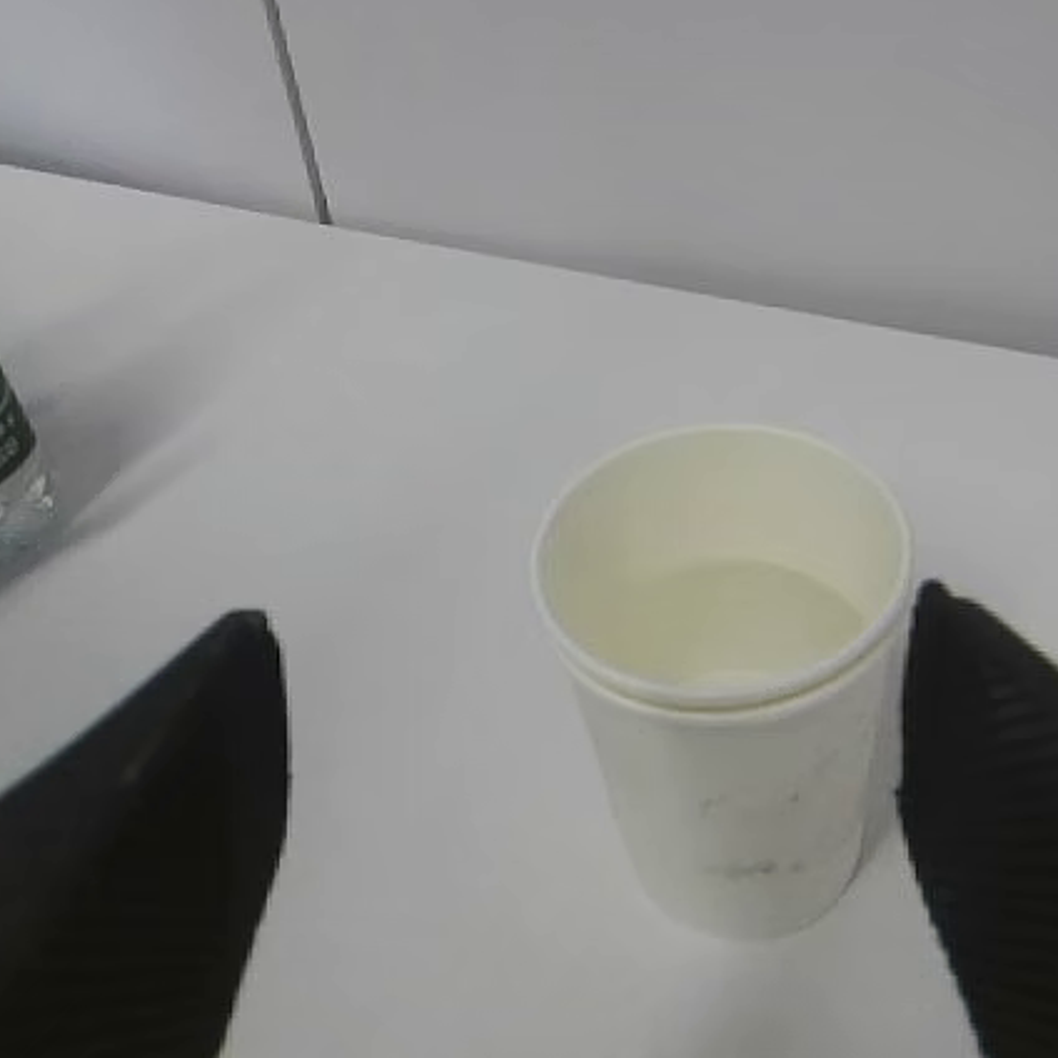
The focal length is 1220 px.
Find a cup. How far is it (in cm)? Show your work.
Pixel: (724, 565)
Edges: (722, 427), (722, 934)
Size in the image = 934 - 427 = 507 px
Actual size: about 10.7 cm
Depth = focal length * actual size / size in the image = 1220 * 10.7 / 507 = 25.7 cm
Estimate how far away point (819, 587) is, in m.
0.28
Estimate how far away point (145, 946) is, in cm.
8.2
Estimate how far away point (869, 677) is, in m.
0.23
